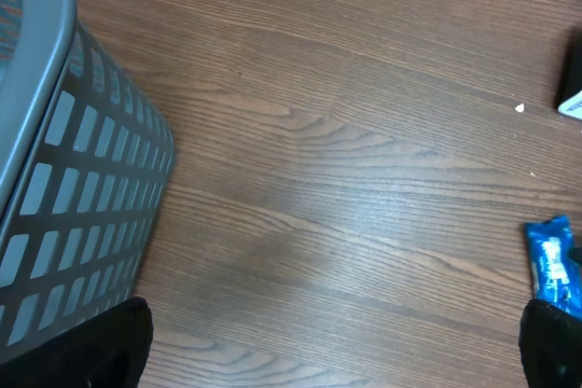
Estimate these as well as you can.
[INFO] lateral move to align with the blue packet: 10.6 inches right
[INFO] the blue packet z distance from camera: 16.2 inches
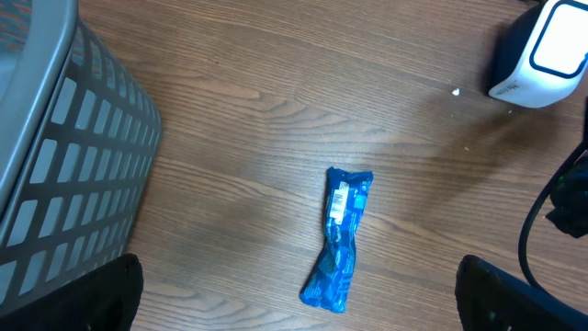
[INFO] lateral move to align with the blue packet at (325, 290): 1.5 inches right
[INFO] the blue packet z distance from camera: 15.0 inches
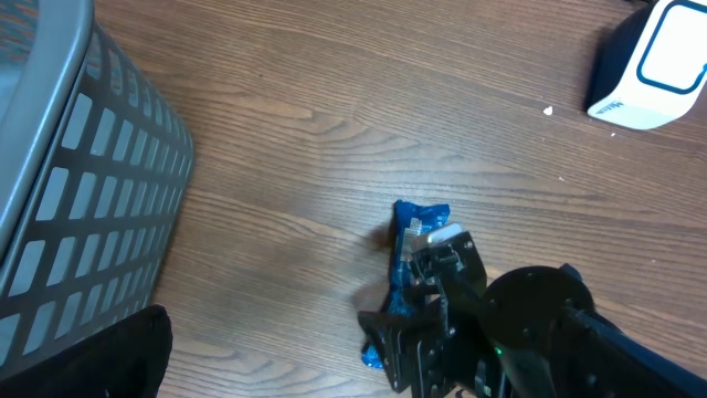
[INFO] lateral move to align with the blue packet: 2.7 inches right
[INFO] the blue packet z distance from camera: 15.5 inches
